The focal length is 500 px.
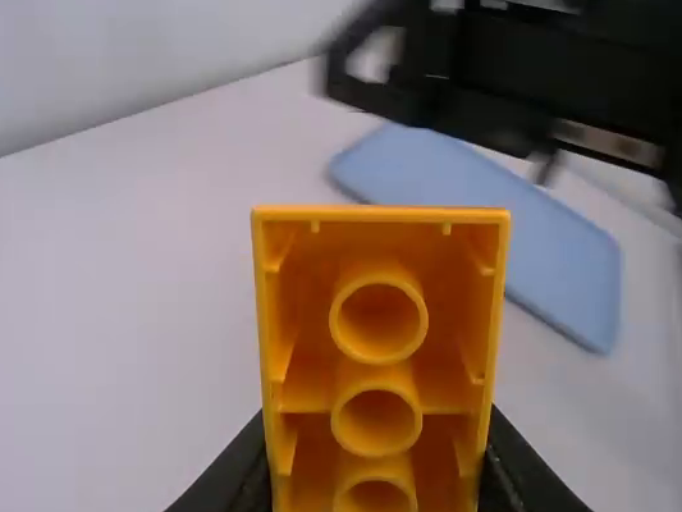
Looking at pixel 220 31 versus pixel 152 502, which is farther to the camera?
pixel 220 31

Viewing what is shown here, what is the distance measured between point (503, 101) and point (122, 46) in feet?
1.405

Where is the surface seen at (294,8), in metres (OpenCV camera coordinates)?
(-0.064, -0.345, 0.691)

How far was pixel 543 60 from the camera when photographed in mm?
176

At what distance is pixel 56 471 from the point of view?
0.280 metres

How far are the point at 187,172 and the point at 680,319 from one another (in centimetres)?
64.6

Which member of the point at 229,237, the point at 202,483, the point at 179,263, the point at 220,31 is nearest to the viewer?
the point at 202,483

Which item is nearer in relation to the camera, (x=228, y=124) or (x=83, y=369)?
(x=83, y=369)

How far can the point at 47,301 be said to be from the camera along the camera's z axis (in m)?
0.348

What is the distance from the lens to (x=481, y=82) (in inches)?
7.52

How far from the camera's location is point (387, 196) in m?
0.587

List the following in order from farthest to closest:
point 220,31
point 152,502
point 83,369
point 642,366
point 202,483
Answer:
1. point 220,31
2. point 642,366
3. point 83,369
4. point 152,502
5. point 202,483

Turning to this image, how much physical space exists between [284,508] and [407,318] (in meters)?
0.036

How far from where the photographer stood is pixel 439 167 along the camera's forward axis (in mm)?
686

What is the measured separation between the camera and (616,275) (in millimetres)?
646

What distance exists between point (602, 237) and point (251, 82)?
0.544 meters

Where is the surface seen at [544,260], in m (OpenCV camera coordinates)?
(0.254, 0.006, 0.608)

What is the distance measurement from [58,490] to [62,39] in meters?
0.354

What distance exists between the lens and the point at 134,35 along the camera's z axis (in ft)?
1.607

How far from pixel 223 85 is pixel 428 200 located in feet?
1.004

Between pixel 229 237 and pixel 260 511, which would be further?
pixel 229 237

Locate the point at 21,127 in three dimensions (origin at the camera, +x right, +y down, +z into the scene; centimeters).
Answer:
(-27.8, -11.2, 44.7)

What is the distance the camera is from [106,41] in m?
0.468
